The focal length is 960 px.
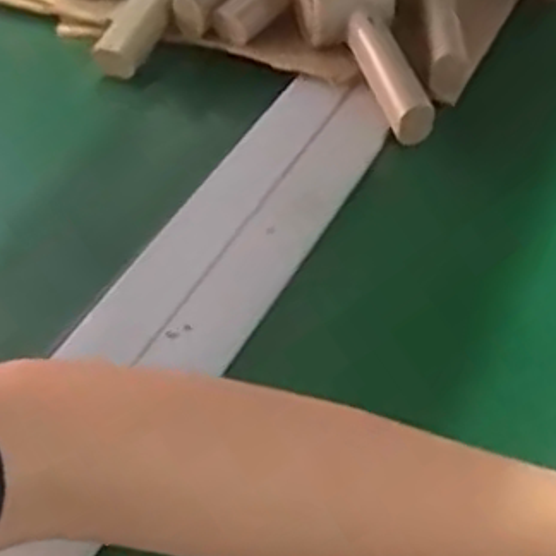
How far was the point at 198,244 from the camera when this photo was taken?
543 millimetres

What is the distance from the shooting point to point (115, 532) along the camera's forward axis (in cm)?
30.7

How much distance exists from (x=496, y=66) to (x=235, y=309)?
319mm

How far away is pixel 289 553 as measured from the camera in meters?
0.315

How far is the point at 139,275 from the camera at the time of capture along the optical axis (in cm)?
51.6

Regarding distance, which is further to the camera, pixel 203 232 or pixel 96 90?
pixel 96 90

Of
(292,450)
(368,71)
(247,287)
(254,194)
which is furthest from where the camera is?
(368,71)

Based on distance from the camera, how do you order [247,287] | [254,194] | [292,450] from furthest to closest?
[254,194], [247,287], [292,450]

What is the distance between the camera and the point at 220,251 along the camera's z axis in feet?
1.778

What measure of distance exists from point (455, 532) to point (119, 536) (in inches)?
4.29

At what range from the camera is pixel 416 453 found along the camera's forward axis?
31.3cm

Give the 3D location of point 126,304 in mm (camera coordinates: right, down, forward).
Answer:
(-79, 14, 501)

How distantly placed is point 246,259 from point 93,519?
256 mm

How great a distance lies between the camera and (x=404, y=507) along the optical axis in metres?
0.300

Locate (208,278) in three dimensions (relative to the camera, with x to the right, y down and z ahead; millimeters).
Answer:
(-38, 1, 524)

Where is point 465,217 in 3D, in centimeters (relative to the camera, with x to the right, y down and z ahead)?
(11.4, -3.6, 58.9)

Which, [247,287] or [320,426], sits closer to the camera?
[320,426]

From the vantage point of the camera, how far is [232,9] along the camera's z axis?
0.698 m

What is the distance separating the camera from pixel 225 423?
0.301 metres

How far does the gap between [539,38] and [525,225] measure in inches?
8.77

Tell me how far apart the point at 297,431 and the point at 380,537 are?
44mm

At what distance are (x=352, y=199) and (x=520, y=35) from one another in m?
0.245
